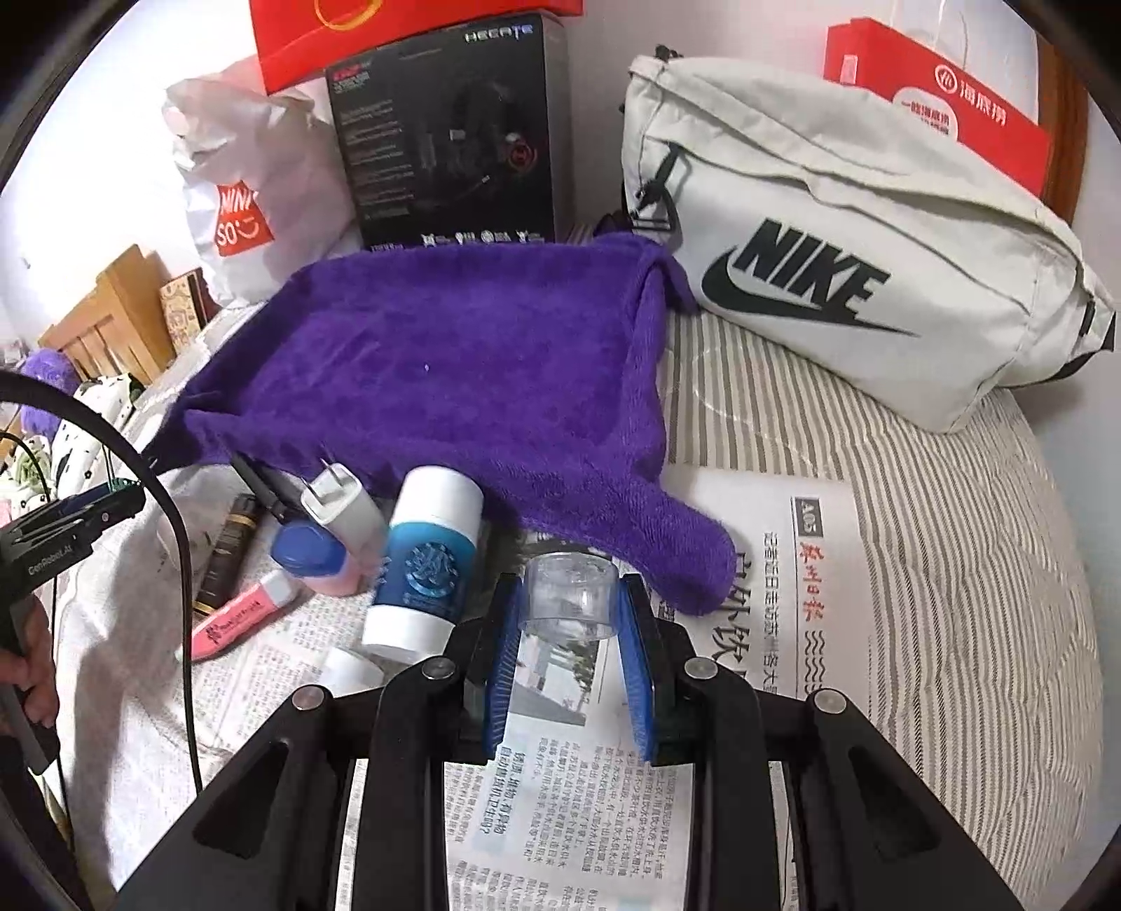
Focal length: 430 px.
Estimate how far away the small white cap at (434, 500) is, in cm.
17.4
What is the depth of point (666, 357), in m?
0.260
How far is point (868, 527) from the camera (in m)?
0.180
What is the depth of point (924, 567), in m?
0.163
